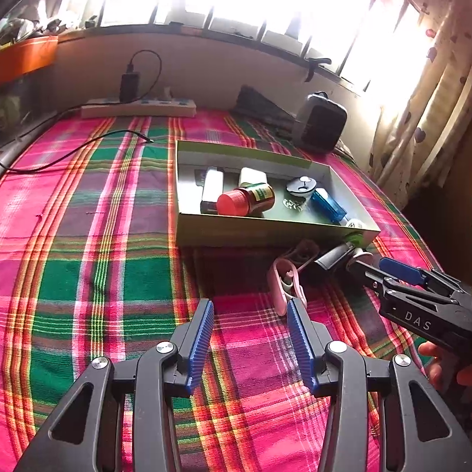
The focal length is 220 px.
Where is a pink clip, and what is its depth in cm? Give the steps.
Pixel: (282, 268)
Edge pixels: (269, 289), (299, 281)
Size in the image = √((299 - 269)² + (289 - 281)²) = 31 px
Real size ≈ 2.4 cm
Depth = focal length × real size / size in the image = 220 × 2.4 / 31 = 17.0 cm
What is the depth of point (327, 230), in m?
0.213
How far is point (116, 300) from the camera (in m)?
0.136
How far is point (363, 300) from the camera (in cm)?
20.9
